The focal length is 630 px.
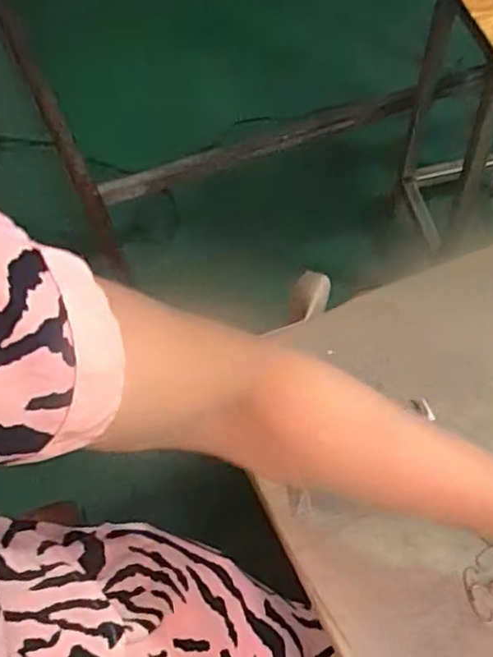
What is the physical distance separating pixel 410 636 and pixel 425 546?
0.06m

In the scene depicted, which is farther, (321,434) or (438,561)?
(438,561)

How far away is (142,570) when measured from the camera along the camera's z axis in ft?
1.51

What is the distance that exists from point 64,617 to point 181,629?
11.5 cm

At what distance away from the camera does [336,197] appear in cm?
179.1

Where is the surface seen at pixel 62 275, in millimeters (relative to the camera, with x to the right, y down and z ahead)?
(-62, -17, 232)

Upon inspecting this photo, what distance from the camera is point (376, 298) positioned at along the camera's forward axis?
0.52m

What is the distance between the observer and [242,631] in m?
0.49

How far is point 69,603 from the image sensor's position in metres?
0.38

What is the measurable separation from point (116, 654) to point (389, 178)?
5.048 feet

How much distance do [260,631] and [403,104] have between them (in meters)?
1.15

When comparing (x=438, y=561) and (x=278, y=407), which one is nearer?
(x=278, y=407)

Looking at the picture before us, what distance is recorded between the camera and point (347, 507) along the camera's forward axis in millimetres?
418

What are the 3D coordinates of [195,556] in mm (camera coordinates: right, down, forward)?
(-40, 187, 504)

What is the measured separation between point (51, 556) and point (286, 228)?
1540mm

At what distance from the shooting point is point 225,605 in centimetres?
49.0

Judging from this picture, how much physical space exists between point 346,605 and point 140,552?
0.17 m

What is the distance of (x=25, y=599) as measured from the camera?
14.55 inches

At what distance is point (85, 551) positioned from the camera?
447 millimetres

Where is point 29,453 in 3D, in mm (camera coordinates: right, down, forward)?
(-77, 46, 236)
